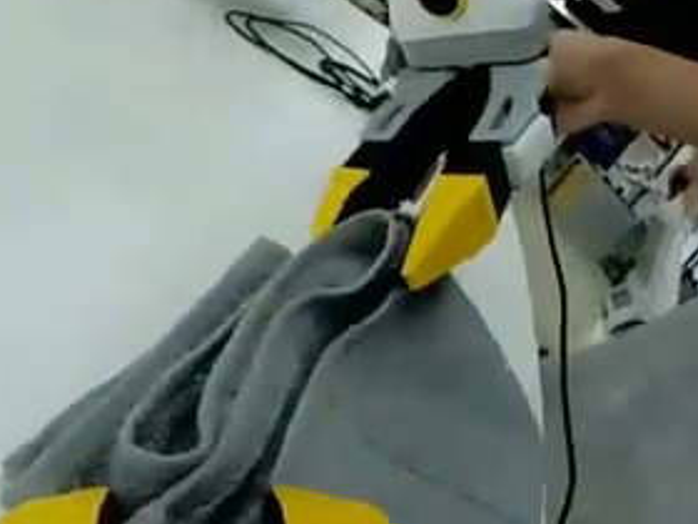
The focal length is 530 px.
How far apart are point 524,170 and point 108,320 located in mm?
182

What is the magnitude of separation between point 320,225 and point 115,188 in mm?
106

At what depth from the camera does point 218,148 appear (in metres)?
0.34

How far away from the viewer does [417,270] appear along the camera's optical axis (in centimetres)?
19.4

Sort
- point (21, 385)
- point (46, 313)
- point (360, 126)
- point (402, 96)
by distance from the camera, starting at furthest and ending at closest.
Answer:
point (360, 126) → point (402, 96) → point (46, 313) → point (21, 385)

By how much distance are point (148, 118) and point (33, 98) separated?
79 mm

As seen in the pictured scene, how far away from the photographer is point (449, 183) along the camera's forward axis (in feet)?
0.68

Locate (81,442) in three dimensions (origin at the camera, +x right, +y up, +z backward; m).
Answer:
(-0.070, -0.050, -0.124)

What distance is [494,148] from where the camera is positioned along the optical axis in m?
0.21

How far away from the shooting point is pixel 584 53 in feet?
0.89

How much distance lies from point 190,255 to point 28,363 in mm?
107

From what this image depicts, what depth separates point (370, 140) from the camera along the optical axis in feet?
0.84

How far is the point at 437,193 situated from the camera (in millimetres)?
205

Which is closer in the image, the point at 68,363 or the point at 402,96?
the point at 68,363

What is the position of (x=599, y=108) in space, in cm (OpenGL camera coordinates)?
(15.7, 8.8, -28.5)

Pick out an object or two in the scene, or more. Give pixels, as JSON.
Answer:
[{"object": "towel", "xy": [255, 393]}]

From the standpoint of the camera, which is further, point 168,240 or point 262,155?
point 262,155

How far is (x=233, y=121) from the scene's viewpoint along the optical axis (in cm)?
38.6
